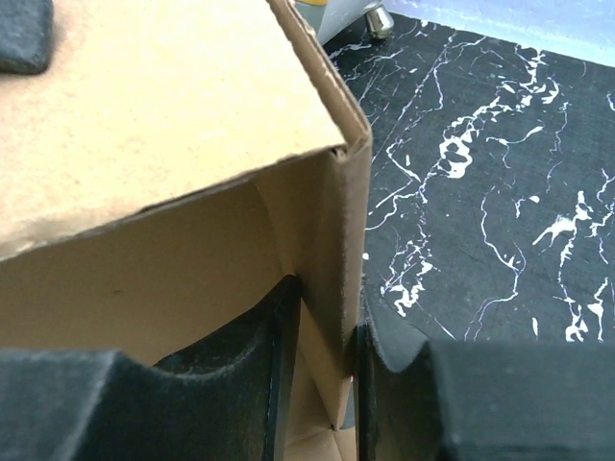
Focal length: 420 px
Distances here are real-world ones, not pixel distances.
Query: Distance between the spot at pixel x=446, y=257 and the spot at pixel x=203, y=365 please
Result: 0.203 meters
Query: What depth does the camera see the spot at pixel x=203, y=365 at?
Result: 0.070 meters
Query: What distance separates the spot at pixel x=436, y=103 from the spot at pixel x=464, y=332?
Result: 0.198 meters
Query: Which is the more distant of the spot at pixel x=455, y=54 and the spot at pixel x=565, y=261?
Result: the spot at pixel x=455, y=54
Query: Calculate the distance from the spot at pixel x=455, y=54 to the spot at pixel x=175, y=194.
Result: 0.385 meters
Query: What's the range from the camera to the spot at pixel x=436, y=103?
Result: 0.333 meters
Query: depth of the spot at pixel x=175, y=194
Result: 0.060 meters
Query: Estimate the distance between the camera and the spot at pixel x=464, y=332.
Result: 0.217 meters
